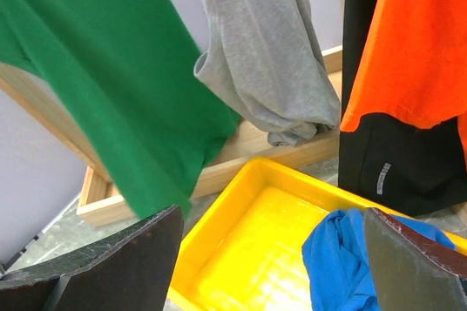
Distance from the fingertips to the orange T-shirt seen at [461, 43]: 25.3 cm.
